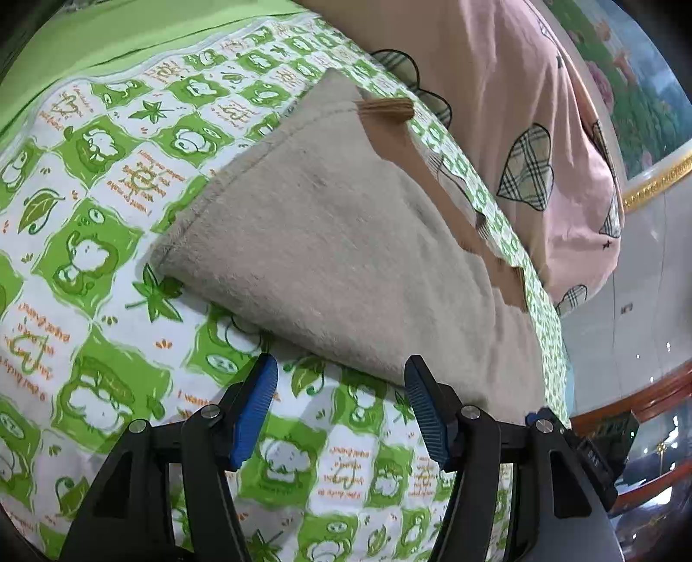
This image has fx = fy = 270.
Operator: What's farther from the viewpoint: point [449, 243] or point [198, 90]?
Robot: That would be point [449, 243].
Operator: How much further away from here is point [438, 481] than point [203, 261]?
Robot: Point [438, 481] is farther by 6.1 centimetres.
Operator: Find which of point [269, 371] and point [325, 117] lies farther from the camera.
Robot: Point [325, 117].
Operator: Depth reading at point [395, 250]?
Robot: Depth: 17.0 centimetres.
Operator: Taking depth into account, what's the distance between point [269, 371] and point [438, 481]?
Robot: Roughly 16.1 centimetres in a straight line.
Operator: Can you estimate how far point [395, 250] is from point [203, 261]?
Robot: That's roughly 11.8 centimetres.
